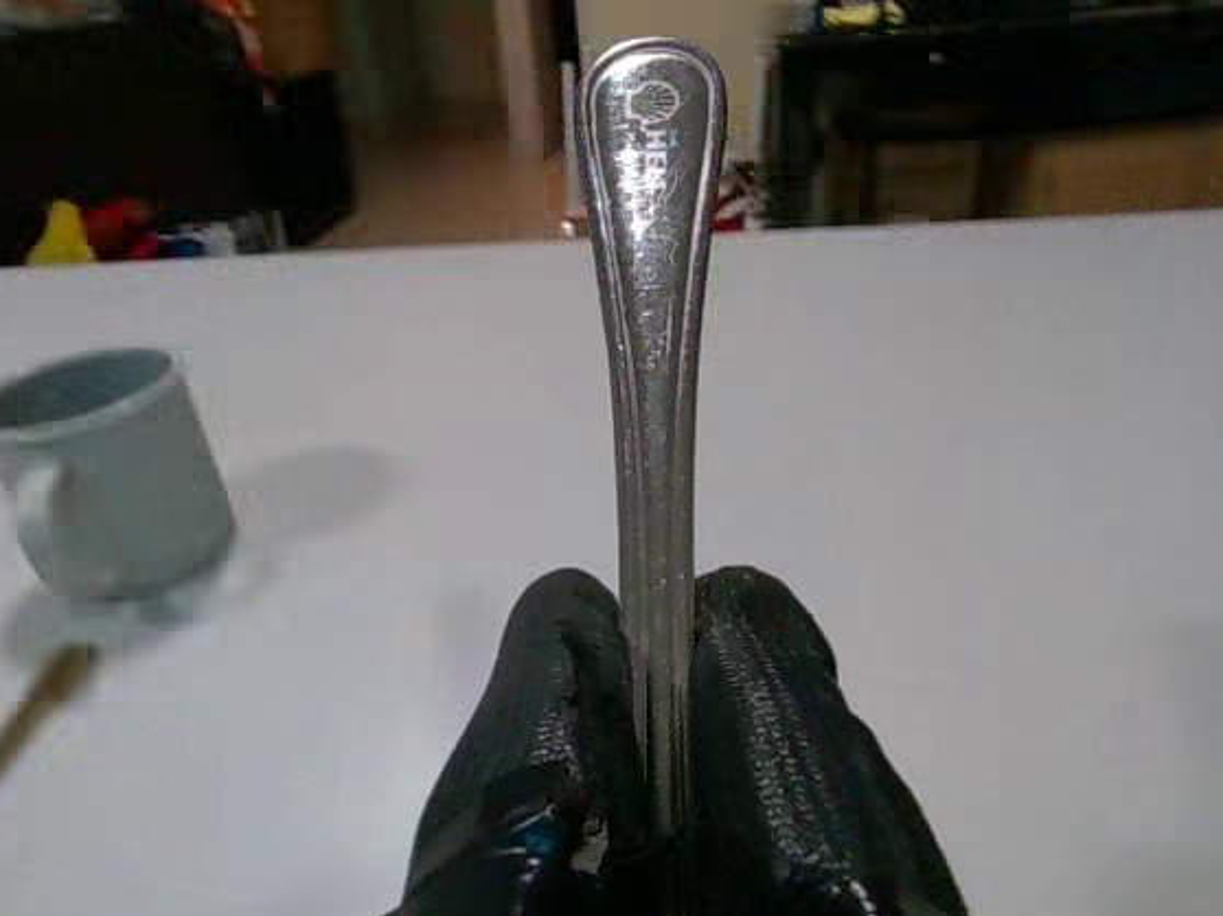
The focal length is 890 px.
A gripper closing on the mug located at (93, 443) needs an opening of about 74 millimeters.
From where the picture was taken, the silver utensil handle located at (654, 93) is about 109 millimeters away.
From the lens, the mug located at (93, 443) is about 309 millimeters away.
